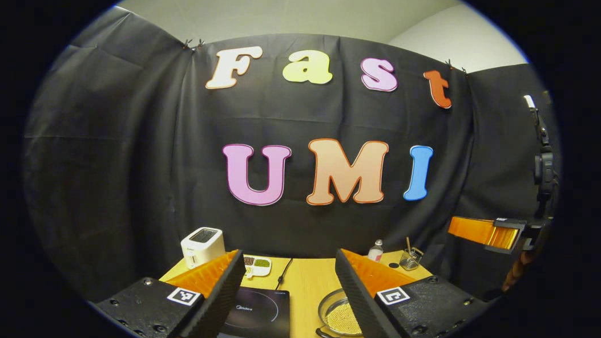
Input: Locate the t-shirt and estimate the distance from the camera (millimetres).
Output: I can't spot any t-shirt.
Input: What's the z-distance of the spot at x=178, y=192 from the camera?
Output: About 743 mm.
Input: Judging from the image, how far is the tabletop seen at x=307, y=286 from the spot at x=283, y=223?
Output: roughly 334 mm
